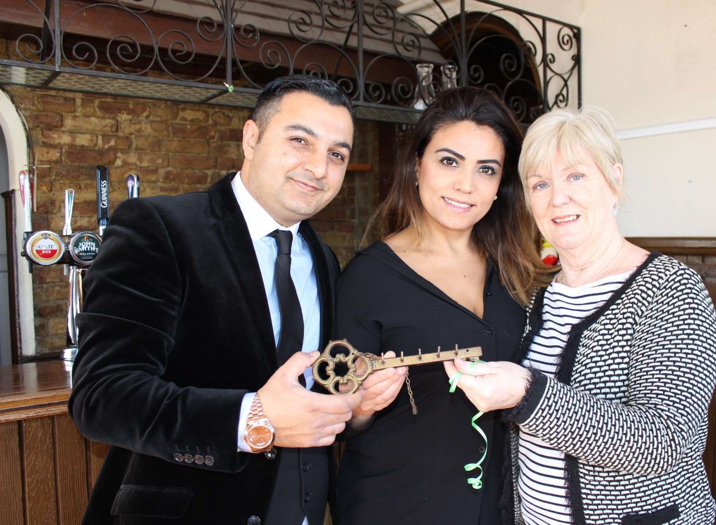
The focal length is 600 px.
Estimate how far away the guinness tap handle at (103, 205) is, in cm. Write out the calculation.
Edge pixels: (100, 165), (102, 235)
Actual span ≈ 30.7 cm
Span in the image = √((102 − 100)² + (235 − 165)²) = 70 px
Depth = focal length × actual span ÷ span in the image = 600 × 30.7 ÷ 70 = 263.1 cm
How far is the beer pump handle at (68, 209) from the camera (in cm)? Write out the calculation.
Edge pixels: (69, 188), (67, 235)
Actual span ≈ 20.9 cm
Span in the image = √((69 − 67)² + (235 − 188)²) = 47 px
Depth = focal length × actual span ÷ span in the image = 600 × 20.9 ÷ 47 = 266.8 cm
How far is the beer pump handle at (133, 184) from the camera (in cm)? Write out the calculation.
Edge pixels: (133, 173), (133, 198)
Actual span ≈ 10.9 cm
Span in the image = 198 − 173 = 25 px
Depth = focal length × actual span ÷ span in the image = 600 × 10.9 ÷ 25 = 261.6 cm
